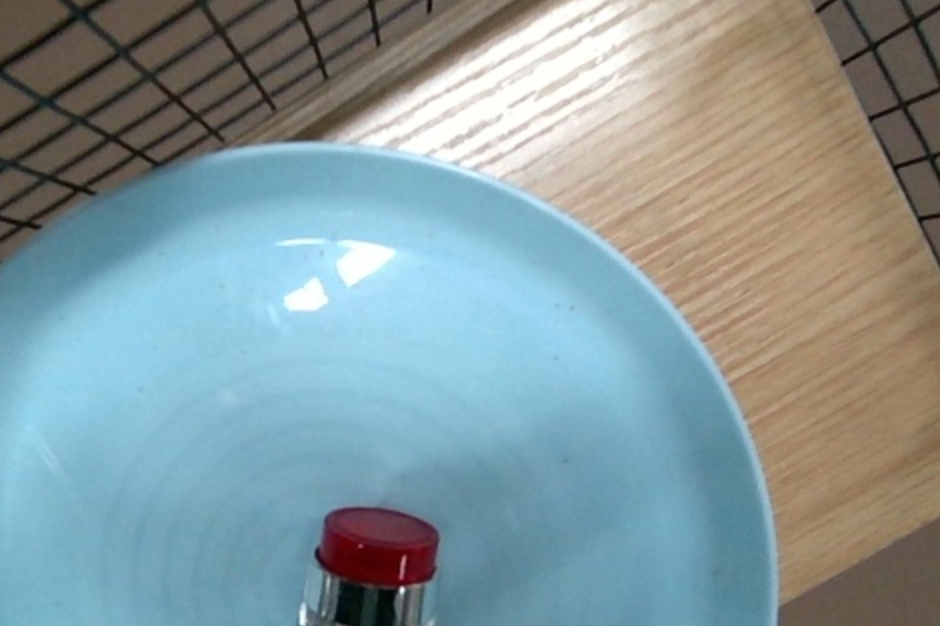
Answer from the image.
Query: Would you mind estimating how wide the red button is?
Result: 2.1 cm
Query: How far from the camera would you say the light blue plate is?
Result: 16.6 cm
